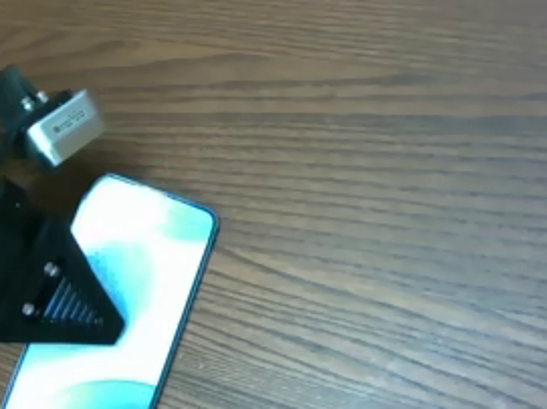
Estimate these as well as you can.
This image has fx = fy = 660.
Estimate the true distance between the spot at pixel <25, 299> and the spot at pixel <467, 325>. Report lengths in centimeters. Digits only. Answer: 21.1
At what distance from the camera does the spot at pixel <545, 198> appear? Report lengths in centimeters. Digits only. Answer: 35.6
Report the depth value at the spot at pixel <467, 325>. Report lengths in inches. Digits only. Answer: 13.4
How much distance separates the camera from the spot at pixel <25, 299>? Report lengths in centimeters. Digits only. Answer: 27.9
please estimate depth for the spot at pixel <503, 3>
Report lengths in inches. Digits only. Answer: 15.6
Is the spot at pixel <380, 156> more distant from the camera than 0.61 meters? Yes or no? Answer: No
